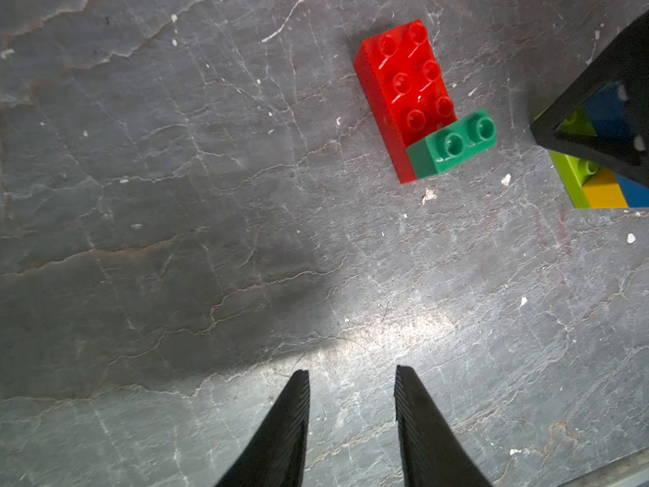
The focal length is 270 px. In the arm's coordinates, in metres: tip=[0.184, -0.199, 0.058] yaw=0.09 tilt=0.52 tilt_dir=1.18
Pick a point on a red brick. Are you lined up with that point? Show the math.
Red brick: at (403, 84)
Going straight down, the gripper lands at: (328, 336)
Gap right in the picture ~ 0.030 m
Gap up in the picture ~ 0.115 m
Picture right, in the arm's axes = (cos(yaw), sin(yaw)) = (cos(0.09), sin(0.09)) = (0.996, 0.090)
Picture up, in the arm's axes = (-sin(yaw), cos(yaw)) = (-0.090, 0.996)
Move = gap right * picture right + gap up * picture up = 0.030 * (0.996, 0.090) + 0.115 * (-0.090, 0.996) = (0.020, 0.117) m
Target = tip + move = (0.184, -0.199) + (0.020, 0.117) = (0.204, -0.082) m
Length of the move = sqrt(0.020**2 + 0.117**2) = 0.119 m
Lined up (within 0.02 m)? 0.119 >= 0.02, so no
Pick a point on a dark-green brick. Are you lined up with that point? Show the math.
Dark-green brick: at (454, 145)
Going straight down, the gripper lands at: (328, 336)
Gap right in the picture ~ 0.044 m
Gap up in the picture ~ 0.084 m
Picture right, in the arm's axes = (cos(yaw), sin(yaw)) = (cos(0.09), sin(0.09)) = (0.996, 0.090)
Picture up, in the arm's axes = (-sin(yaw), cos(yaw)) = (-0.090, 0.996)
Move = gap right * picture right + gap up * picture up = 0.044 * (0.996, 0.090) + 0.084 * (-0.090, 0.996) = (0.036, 0.088) m
Target = tip + move = (0.184, -0.199) + (0.036, 0.088) = (0.220, -0.111) m
Length of the move = sqrt(0.036**2 + 0.088**2) = 0.095 m
Lined up (within 0.02 m)? 0.095 >= 0.02, so no
